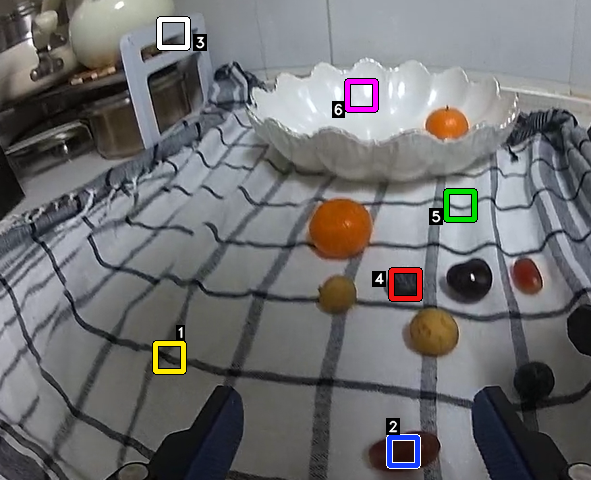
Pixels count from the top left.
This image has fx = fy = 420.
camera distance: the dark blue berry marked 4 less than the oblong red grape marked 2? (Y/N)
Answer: N
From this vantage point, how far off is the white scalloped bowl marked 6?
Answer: roughly 0.513 m
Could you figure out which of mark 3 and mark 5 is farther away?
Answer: mark 3
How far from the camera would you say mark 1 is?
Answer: roughly 0.239 m
